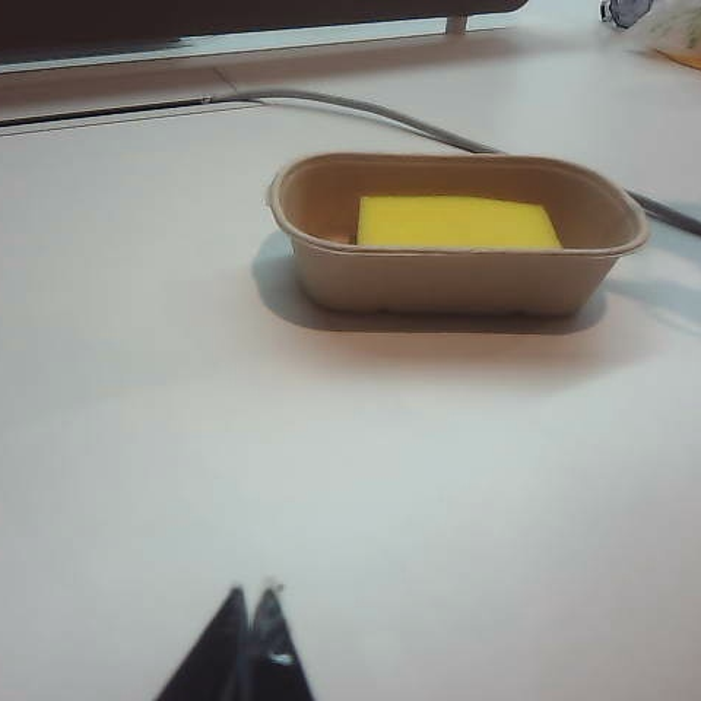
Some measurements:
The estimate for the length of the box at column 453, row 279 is 17.2 centimetres.
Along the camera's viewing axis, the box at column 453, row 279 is 31.1 centimetres out.
